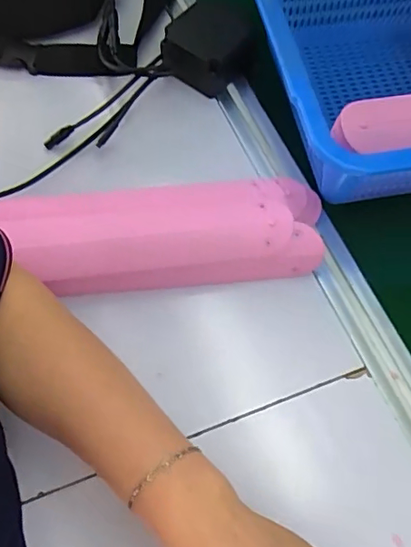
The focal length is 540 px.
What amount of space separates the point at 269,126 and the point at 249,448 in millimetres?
322

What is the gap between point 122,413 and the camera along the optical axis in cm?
33.1

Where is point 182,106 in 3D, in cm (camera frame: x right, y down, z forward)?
(-2.4, -17.7, 56.4)

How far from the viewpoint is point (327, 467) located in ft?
1.355

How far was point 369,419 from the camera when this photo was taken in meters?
0.429

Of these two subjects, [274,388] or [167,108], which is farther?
[167,108]

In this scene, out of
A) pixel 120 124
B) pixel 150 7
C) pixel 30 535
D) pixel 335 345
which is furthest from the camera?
pixel 150 7

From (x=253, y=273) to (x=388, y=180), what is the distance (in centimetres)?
13.8

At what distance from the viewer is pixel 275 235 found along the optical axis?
0.449 m

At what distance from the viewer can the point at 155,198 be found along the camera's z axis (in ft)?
1.573

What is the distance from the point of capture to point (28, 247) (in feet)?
1.404

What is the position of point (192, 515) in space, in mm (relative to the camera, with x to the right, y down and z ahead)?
(-7, 132, 298)

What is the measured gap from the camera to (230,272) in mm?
462

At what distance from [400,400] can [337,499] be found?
9.4 centimetres

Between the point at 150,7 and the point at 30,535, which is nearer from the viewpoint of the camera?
the point at 30,535

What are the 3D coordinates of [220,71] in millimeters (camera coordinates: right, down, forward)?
(14, -206, 547)

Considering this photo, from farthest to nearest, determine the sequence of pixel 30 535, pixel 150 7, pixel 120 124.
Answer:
pixel 150 7
pixel 120 124
pixel 30 535

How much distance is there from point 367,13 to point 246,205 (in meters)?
0.306

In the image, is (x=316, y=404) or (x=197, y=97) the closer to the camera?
(x=316, y=404)

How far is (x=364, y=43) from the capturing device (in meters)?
0.619

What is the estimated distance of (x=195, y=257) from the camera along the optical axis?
1.465ft

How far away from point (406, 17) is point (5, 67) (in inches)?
17.61

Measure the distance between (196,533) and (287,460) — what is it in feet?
0.454
